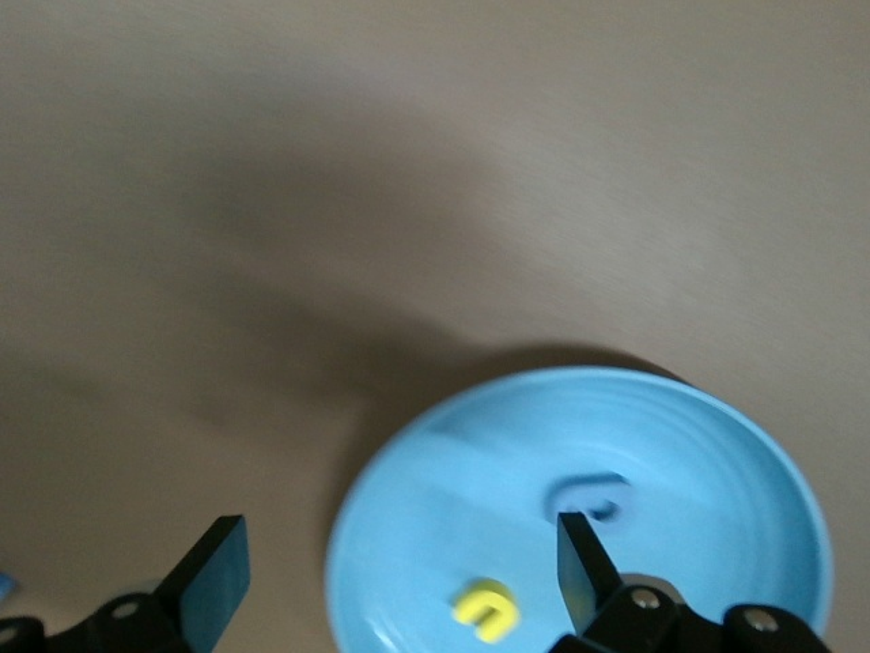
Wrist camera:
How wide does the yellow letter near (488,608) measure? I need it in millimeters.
26 mm

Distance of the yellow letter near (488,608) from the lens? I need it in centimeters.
23.2 cm

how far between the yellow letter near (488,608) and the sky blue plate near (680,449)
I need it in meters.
0.109 m

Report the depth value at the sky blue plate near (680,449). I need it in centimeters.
20.8 cm

